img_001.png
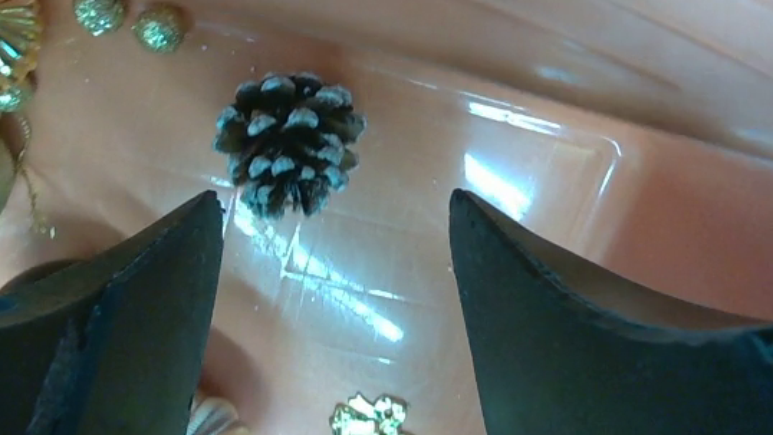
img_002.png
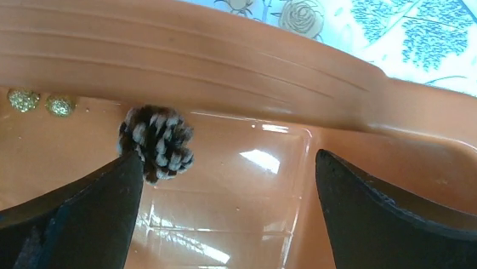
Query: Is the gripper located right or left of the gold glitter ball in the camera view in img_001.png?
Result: right
